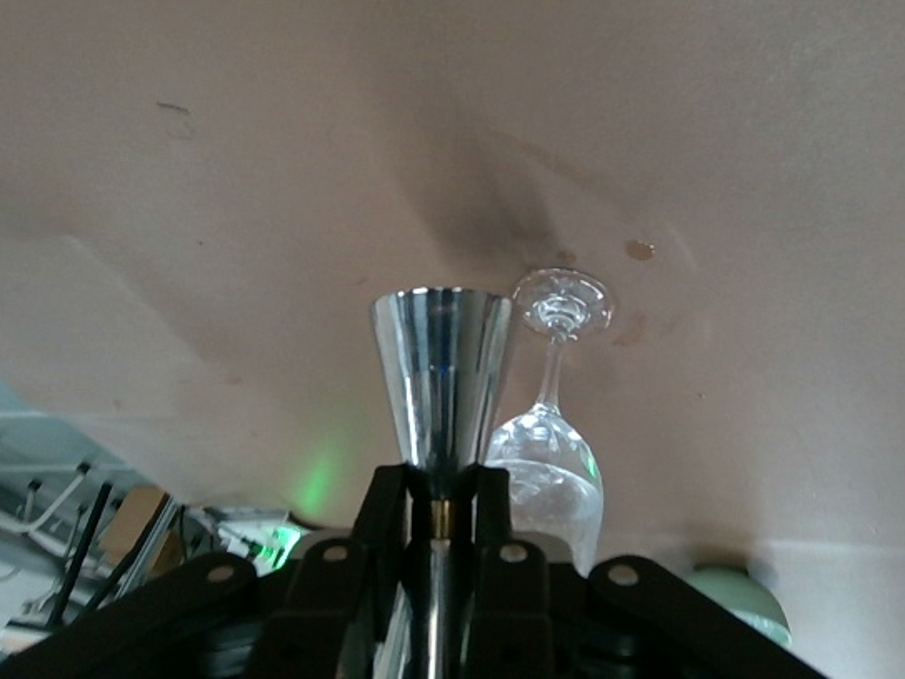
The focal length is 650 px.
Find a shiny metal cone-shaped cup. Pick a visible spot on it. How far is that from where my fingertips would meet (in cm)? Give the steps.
Where the fingertips would meet: at (439, 530), depth ≈ 16.4 cm
Shiny metal cone-shaped cup: at (444, 337), depth ≈ 15.2 cm
Forward = object depth - fingertip depth = 15.2 - 16.4 = -1.2 cm
Right of the fingertips ≈ 0.2 cm
Down from the fingertips ≈ -5.0 cm
Total distance = √(forward² + right² + down²) = √((-1.2)² + 0.2² + (-5.0)²) = 5.1 cm
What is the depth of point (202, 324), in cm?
55.5
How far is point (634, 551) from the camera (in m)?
0.73
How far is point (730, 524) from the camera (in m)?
0.63
